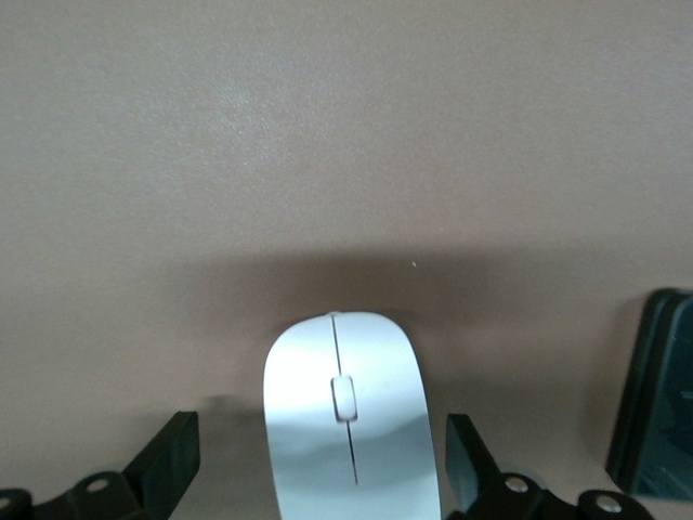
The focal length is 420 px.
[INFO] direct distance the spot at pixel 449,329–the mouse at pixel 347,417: 5.2 centimetres.
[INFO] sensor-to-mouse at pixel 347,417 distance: 15.1 centimetres.
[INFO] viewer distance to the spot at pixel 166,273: 15.4 centimetres.
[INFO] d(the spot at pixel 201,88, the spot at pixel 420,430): 14.4 centimetres.
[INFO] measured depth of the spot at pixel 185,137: 14.6 centimetres.
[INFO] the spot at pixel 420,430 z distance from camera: 15.4 centimetres.
